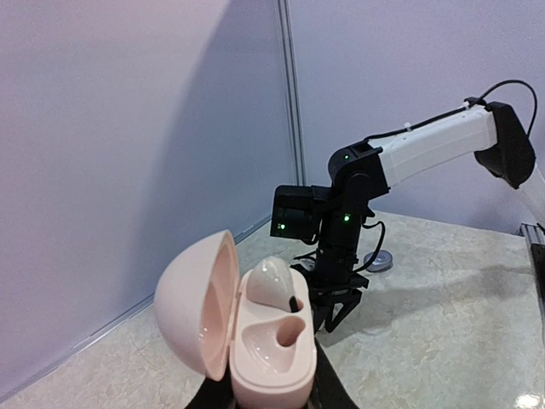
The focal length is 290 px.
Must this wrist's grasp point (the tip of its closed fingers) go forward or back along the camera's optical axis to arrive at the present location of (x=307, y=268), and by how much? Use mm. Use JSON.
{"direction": "forward", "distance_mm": 337}

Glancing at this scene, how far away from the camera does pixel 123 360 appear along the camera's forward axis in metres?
0.398

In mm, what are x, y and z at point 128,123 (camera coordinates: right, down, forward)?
(-265, -144, 486)

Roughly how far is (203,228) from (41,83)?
47.8 centimetres

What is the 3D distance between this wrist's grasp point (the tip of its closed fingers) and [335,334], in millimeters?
386

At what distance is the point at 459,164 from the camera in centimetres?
66.8

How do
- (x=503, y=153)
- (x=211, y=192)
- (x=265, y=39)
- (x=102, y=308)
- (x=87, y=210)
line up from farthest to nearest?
(x=265, y=39)
(x=211, y=192)
(x=102, y=308)
(x=87, y=210)
(x=503, y=153)

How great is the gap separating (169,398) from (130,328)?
0.605 feet

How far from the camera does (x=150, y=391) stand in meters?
0.344

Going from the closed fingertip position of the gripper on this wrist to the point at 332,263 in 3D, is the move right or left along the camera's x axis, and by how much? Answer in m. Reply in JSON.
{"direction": "right", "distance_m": 0.085}

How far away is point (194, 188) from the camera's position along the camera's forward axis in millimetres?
645

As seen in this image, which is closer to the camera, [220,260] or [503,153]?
[220,260]

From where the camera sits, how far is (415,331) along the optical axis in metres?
0.399

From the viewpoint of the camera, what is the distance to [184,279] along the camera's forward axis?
2.52 inches

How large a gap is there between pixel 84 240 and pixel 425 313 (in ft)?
2.013

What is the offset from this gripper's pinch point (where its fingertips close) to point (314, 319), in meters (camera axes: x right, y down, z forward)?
(0.063, 0.116, 0.297)

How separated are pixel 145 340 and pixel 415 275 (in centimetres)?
53.1

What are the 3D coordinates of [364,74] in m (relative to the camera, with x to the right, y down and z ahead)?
(0.266, -0.356, 0.736)

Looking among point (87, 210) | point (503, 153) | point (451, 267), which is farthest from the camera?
point (451, 267)

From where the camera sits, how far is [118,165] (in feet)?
1.591

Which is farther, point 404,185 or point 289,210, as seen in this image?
point 404,185

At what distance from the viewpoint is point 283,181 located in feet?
3.091

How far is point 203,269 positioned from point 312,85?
87.9 centimetres

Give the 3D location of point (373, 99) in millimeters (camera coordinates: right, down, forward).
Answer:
(291, -287, 751)

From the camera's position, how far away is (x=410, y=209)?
0.807 meters

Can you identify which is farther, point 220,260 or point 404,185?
point 404,185

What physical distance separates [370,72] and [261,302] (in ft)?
2.641
